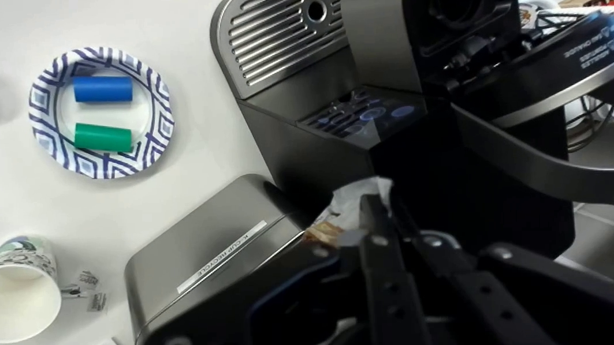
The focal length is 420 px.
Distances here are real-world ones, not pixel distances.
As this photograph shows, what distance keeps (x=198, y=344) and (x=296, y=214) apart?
39.0 centimetres

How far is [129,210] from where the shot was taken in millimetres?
559

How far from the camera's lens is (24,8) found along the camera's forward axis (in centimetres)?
45.6

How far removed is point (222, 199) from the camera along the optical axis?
58.1cm

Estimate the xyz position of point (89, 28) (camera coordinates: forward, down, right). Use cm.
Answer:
(48.7, -16.5, -24.9)

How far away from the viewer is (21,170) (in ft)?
1.614

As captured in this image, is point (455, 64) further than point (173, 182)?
No

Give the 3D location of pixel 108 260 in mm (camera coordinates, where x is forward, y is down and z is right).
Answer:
(564, 118, -266)

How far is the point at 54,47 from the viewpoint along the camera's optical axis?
47.6 centimetres

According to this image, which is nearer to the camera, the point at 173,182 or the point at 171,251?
the point at 171,251

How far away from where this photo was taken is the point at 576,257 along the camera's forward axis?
1.916 ft

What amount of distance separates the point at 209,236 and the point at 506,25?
0.385m

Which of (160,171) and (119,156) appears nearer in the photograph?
(119,156)

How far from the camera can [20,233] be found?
508 mm

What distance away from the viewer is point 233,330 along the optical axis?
0.089m

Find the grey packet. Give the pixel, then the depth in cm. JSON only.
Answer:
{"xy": [349, 203], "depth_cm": 16.8}

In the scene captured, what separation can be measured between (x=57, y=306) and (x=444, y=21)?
0.468 m

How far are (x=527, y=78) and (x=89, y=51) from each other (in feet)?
1.404
